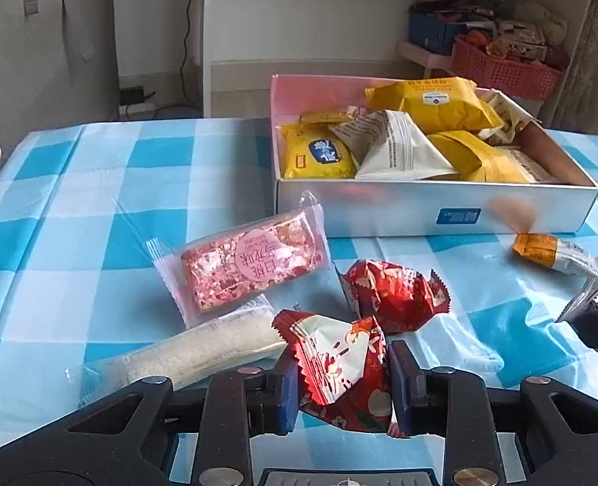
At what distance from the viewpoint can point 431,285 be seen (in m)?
0.236

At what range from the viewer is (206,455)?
0.067 metres

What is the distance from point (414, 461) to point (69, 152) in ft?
1.188

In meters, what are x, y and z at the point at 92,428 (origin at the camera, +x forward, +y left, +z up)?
(0.077, 0.043, -0.037)

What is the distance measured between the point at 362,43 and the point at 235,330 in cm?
127.9

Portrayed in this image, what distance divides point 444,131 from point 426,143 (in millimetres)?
77

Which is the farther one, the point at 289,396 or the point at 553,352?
the point at 553,352

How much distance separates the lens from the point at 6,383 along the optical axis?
0.184 m

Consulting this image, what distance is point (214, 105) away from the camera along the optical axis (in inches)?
46.57

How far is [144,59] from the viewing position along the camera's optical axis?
1090 mm

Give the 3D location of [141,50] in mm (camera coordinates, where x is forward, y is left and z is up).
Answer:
(1070, 446, 527)

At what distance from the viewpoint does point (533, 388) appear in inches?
3.25

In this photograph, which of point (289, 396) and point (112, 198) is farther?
point (112, 198)

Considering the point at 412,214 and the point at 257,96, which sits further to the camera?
the point at 257,96

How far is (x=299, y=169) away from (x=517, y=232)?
0.172 metres

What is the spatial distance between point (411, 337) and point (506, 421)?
0.150 metres

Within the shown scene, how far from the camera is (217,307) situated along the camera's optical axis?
225 millimetres

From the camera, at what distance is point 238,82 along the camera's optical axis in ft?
4.090

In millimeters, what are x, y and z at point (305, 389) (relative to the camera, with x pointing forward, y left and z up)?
(125, -1, -43)

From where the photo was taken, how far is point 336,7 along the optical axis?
1.169 metres

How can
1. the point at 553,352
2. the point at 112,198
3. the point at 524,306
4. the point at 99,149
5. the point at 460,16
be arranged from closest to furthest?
the point at 553,352 → the point at 524,306 → the point at 112,198 → the point at 99,149 → the point at 460,16

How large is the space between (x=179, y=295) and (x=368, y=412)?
0.127 metres

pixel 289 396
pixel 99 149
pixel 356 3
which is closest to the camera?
pixel 289 396
